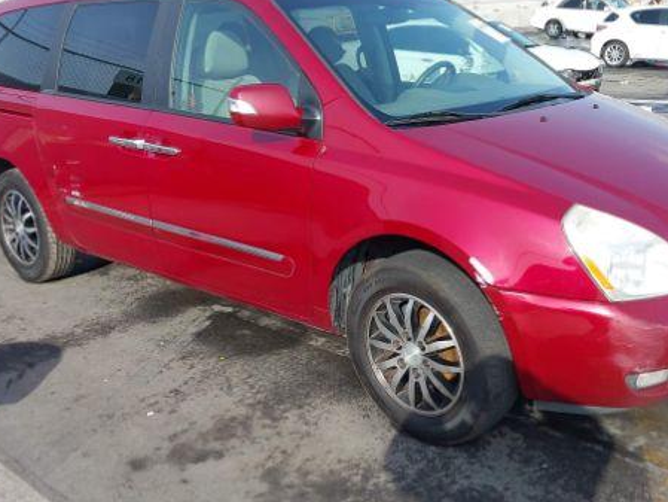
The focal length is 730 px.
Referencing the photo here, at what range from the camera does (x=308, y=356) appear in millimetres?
3716

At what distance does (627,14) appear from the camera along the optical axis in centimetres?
1773

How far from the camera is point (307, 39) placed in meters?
3.14

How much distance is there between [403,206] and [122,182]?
180 centimetres

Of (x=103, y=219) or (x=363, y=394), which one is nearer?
(x=363, y=394)

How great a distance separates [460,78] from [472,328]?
137 centimetres

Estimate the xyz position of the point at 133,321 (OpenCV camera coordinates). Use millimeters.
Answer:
(-1151, 399, 4256)

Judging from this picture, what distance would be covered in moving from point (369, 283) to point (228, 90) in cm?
116

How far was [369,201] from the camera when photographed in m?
2.82

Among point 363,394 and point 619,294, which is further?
point 363,394

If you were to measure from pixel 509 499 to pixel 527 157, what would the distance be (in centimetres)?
124

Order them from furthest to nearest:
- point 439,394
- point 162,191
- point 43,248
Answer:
point 43,248 > point 162,191 > point 439,394

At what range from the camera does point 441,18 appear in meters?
3.82

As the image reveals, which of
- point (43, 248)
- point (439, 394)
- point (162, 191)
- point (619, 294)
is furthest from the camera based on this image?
point (43, 248)

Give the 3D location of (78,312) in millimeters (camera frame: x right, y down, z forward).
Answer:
(-1528, 362, 4441)

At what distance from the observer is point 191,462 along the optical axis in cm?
294

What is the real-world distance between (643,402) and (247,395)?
1.72m

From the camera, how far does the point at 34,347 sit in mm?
4011

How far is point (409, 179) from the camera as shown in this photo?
2.72 m

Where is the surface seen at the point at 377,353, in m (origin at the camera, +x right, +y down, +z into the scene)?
(0.18, 0.42, 3.04)

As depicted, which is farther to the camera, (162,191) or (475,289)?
(162,191)

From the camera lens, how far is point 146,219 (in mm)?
3815

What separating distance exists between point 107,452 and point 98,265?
2368 mm
